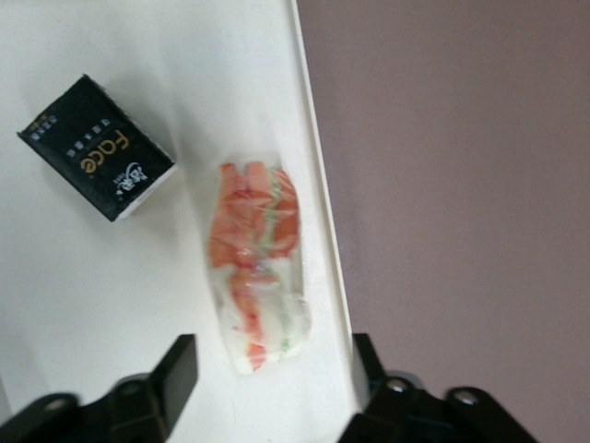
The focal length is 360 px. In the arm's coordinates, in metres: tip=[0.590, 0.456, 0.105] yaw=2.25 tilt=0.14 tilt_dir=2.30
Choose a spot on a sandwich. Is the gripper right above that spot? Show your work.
Sandwich: at (256, 266)
Spot straight below the gripper: (267, 289)
Gap right in the picture ≈ -0.007 m
Gap up in the picture ≈ 0.016 m
Picture right, in the arm's axes = (cos(yaw), sin(yaw)) = (cos(2.25), sin(2.25)) = (-0.628, 0.778)
Picture up, in the arm's axes = (-sin(yaw), cos(yaw)) = (-0.778, -0.628)
Move = gap right × picture right + gap up × picture up = -0.007 × (-0.628, 0.778) + 0.016 × (-0.778, -0.628) = (-0.008, -0.015) m
Goal = tip + move = (0.590, 0.456) + (-0.008, -0.015) = (0.582, 0.441) m
Length of the move = √((-0.008)² + (-0.015)²) = 0.017 m
Lined up (within 0.02 m)? 0.017 < 0.02, so yes
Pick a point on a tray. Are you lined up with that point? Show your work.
Tray: at (138, 305)
Spot straight below the gripper: (267, 289)
Gap right in the picture ≈ -0.092 m
Gap up in the picture ≈ -0.015 m
Picture right, in the arm's axes = (cos(yaw), sin(yaw)) = (cos(2.25), sin(2.25)) = (-0.628, 0.778)
Picture up, in the arm's axes = (-sin(yaw), cos(yaw)) = (-0.778, -0.628)
Move = gap right × picture right + gap up × picture up = -0.092 × (-0.628, 0.778) + (-0.015) × (-0.778, -0.628) = (0.069, -0.062) m
Goal = tip + move = (0.590, 0.456) + (0.069, -0.062) = (0.659, 0.394) m
Length of the move = √(0.069² + (-0.062)²) = 0.093 m
Lined up (within 0.02 m)? 0.093 ≥ 0.02, so no
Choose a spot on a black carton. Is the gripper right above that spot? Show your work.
Black carton: at (97, 149)
Spot straight below the gripper: (267, 289)
Gap right in the picture ≈ -0.098 m
Gap up in the picture ≈ 0.092 m
Picture right, in the arm's axes = (cos(yaw), sin(yaw)) = (cos(2.25), sin(2.25)) = (-0.628, 0.778)
Picture up, in the arm's axes = (-sin(yaw), cos(yaw)) = (-0.778, -0.628)
Move = gap right × picture right + gap up × picture up = -0.098 × (-0.628, 0.778) + 0.092 × (-0.778, -0.628) = (-0.010, -0.134) m
Goal = tip + move = (0.590, 0.456) + (-0.010, -0.134) = (0.580, 0.322) m
Length of the move = √((-0.010)² + (-0.134)²) = 0.134 m
Lined up (within 0.02 m)? 0.134 ≥ 0.02, so no
